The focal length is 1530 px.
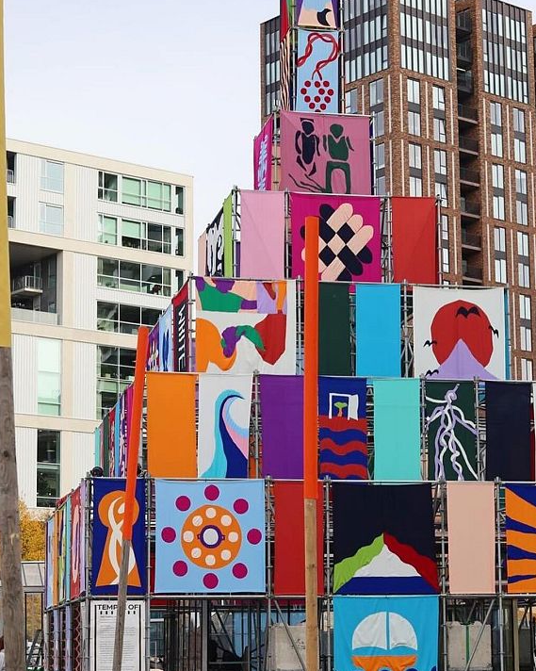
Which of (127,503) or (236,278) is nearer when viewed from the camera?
(127,503)

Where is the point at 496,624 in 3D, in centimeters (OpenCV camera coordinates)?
(511, 644, 3416)

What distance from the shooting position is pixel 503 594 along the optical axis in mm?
34214

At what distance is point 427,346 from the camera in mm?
37556

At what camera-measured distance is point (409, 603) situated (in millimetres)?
33318

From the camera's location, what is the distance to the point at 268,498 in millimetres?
33854

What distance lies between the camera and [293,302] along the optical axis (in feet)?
122

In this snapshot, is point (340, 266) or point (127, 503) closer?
point (127, 503)

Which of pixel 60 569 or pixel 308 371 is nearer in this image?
pixel 308 371

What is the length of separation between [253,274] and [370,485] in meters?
7.40

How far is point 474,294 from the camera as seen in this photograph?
3831cm

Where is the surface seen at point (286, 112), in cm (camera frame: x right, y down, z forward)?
(50, -596, 4074)

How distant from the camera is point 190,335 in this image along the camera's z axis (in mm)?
37609

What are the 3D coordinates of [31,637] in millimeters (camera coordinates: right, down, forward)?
(-10970, 14005, 71198)

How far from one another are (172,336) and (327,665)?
10.5m

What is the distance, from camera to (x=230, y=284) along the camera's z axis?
37.3 metres

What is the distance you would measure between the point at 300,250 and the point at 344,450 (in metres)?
6.21

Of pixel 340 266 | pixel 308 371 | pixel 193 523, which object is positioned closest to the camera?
pixel 308 371

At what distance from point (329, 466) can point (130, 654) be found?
6.38 meters

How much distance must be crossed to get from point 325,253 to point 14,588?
2747 centimetres

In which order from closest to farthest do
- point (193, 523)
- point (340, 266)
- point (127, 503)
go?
point (127, 503) → point (193, 523) → point (340, 266)

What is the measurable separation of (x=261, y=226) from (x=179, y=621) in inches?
419

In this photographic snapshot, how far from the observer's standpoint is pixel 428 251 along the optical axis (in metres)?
39.9
